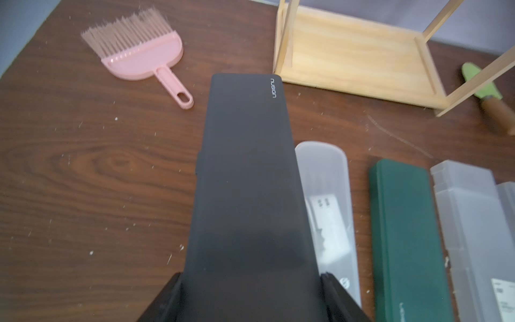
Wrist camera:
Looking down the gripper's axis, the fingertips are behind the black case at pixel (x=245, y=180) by 3.1 centimetres.
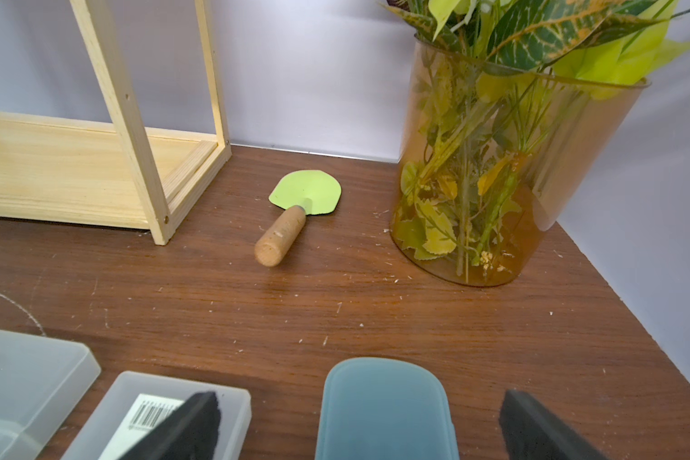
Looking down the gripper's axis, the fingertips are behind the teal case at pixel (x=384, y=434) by 4.1 centimetres.
